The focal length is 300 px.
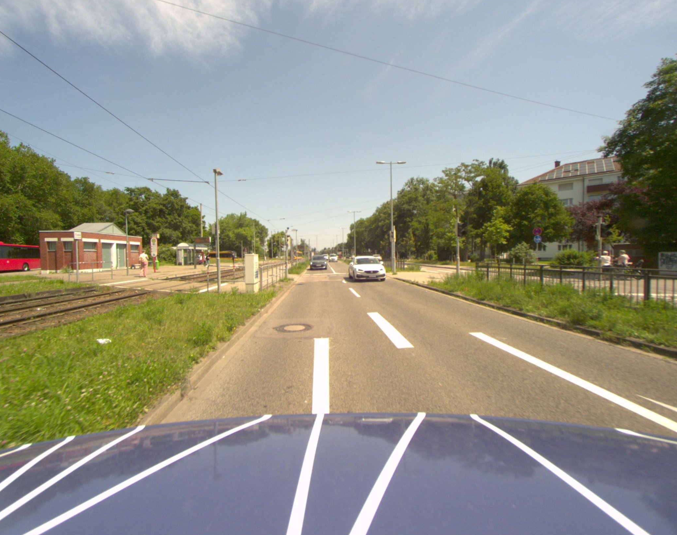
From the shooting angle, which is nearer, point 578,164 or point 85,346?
point 85,346

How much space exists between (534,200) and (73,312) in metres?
43.8

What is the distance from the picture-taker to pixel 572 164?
5607 cm

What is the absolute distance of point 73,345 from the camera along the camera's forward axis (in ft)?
13.8

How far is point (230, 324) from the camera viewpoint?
18.2 feet

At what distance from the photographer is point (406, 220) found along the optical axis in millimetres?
71075

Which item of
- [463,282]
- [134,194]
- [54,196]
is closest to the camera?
[463,282]

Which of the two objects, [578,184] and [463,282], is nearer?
[463,282]

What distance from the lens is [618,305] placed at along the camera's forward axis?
651 cm

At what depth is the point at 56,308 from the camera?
9.05 meters

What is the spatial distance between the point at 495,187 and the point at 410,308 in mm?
44934

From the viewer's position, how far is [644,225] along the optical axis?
2115cm

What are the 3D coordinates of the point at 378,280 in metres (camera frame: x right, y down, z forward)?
(2.07, 0.67, 15.98)

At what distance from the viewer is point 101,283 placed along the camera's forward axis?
50.0 feet

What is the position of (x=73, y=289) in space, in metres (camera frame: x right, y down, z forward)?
(-11.56, 0.96, 12.35)

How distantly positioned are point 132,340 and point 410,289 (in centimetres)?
1002

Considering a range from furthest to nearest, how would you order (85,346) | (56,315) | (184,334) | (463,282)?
(463,282) → (56,315) → (184,334) → (85,346)

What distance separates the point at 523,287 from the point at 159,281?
54.8 feet

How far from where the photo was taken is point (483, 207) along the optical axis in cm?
4629

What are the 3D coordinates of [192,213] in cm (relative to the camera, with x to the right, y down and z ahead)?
(-3510, -1293, 6938)

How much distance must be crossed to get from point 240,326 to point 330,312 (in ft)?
9.98

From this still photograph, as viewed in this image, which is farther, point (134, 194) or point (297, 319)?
point (134, 194)

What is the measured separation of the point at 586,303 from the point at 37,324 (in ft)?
39.6
